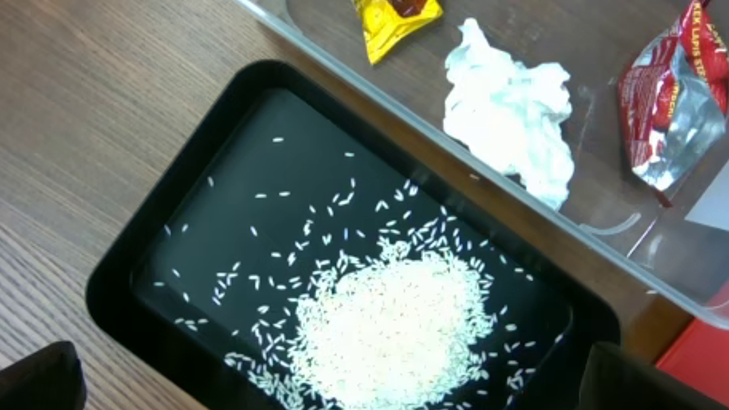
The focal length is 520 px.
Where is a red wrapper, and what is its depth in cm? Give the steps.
Position in the image: (675, 82)
Opposite edges: (641, 52), (722, 133)
Apparent span = √((722 − 641)² + (133 − 52)²) = 115 px
Real span ≈ 6.3 cm
Distance = focal length × real span ÷ apparent span = 520 × 6.3 ÷ 115 = 28.5 cm
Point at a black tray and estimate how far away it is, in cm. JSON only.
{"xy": [182, 243], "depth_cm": 33.5}
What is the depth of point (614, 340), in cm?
29.3
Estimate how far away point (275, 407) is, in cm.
33.8
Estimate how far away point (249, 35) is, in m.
0.331
